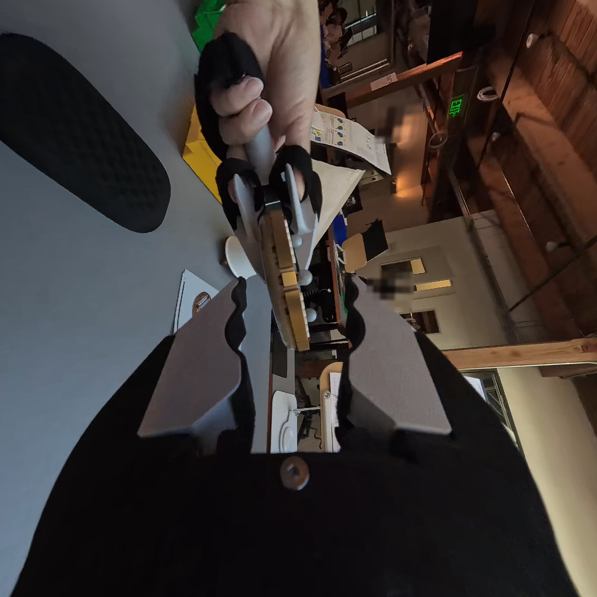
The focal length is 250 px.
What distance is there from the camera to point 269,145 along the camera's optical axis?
0.666 ft

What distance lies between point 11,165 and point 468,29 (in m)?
5.94

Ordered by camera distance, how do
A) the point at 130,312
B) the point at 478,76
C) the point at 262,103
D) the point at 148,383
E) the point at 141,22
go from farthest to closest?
the point at 478,76 > the point at 141,22 > the point at 130,312 > the point at 262,103 > the point at 148,383

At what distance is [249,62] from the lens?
16.2 cm

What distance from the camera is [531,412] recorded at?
319.5 cm

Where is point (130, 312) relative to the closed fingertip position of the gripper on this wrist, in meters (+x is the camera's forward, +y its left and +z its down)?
(0.142, 0.196, 0.029)

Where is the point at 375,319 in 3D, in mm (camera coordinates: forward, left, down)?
(98, -30, 8)

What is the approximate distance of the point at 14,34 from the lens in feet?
0.72

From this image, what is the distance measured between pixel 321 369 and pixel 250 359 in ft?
8.31

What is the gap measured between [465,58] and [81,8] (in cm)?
589.1

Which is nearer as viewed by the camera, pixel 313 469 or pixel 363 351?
pixel 313 469

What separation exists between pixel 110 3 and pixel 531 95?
5233mm

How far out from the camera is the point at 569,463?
9.561 ft

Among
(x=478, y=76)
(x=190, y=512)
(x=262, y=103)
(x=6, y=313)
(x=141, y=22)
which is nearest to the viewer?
(x=190, y=512)

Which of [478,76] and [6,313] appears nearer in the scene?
[6,313]

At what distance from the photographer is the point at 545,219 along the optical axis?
3576 millimetres

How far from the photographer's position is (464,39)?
3837 mm

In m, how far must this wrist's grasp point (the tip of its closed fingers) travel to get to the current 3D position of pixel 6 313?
0.23

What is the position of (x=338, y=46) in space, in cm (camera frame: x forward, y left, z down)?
(376.4, -60.1, -378.8)

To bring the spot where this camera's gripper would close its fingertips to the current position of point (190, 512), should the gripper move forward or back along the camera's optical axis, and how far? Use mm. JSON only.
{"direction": "back", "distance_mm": 108}

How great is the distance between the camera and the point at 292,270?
13.7cm

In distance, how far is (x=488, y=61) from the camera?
3885 mm

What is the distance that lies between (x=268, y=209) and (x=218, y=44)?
10.8 cm

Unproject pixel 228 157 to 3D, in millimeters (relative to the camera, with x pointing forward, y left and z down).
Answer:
(210, 58, -118)

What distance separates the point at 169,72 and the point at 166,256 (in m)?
0.34

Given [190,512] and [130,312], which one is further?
[130,312]

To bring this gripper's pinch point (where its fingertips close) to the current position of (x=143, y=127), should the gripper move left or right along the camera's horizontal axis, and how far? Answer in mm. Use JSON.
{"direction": "left", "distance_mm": 221}
